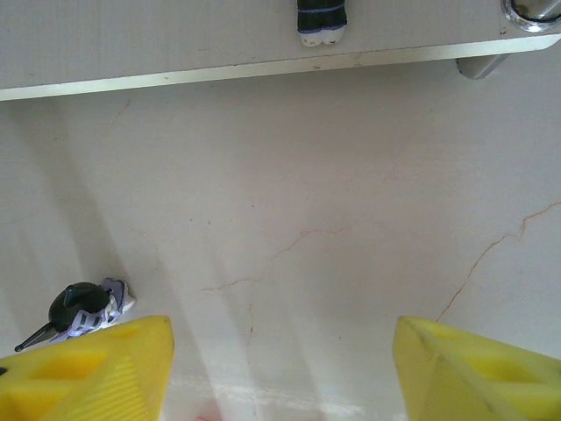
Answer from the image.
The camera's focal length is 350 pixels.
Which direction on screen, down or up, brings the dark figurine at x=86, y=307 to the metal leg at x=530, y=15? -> up
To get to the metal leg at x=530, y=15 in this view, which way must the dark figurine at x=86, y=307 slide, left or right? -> right
